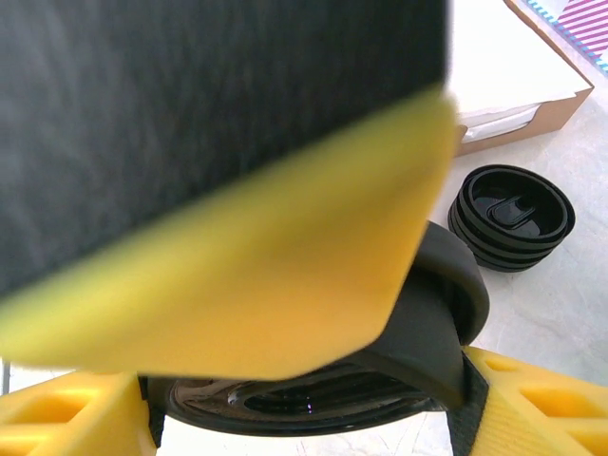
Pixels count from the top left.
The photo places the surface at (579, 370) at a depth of 12 inches.
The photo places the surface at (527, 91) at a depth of 14 inches.
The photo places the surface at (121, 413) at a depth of 3 inches.
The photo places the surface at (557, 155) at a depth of 16 inches.
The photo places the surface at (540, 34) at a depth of 16 inches.
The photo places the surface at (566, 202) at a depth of 12 inches.
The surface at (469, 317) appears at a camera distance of 3 inches.
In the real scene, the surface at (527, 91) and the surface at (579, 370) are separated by 10 inches, point to point.
